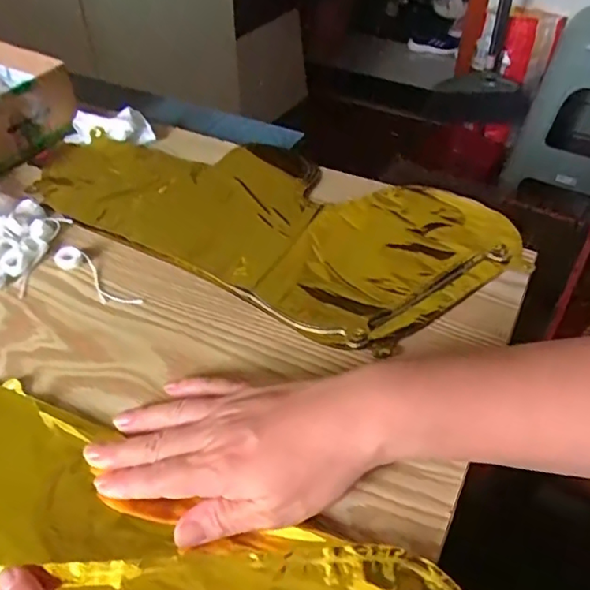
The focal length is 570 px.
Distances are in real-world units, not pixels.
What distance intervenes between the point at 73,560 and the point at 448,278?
324 mm

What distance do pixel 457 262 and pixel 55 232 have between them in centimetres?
34.5

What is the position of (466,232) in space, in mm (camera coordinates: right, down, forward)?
(149, -54, 491)

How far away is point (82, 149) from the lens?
1.887 feet

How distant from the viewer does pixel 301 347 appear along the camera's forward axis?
403mm

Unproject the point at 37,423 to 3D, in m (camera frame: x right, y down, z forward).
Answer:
(-0.162, 0.080, 0.355)

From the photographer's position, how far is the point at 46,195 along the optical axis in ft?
1.77

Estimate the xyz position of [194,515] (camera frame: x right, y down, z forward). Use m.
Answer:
(-0.053, 0.116, 0.298)

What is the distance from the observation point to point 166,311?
432 mm

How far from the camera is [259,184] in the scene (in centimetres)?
55.6

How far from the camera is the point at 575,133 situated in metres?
2.27

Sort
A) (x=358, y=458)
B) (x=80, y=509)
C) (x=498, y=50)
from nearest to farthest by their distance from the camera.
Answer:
1. (x=358, y=458)
2. (x=80, y=509)
3. (x=498, y=50)

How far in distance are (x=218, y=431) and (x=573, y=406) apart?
7.08 inches

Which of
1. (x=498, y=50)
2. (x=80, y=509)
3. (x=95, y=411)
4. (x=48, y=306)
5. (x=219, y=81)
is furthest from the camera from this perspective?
(x=498, y=50)

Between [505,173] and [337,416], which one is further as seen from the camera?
[505,173]

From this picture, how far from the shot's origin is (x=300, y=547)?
294 mm

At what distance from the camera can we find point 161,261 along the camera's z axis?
47.1cm

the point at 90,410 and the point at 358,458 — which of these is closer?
the point at 358,458

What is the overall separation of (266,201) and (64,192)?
191mm

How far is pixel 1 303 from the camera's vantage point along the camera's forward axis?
44.2 centimetres

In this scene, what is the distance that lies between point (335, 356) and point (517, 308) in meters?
0.15

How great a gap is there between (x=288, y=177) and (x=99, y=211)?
185 millimetres

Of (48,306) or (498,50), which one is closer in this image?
(48,306)
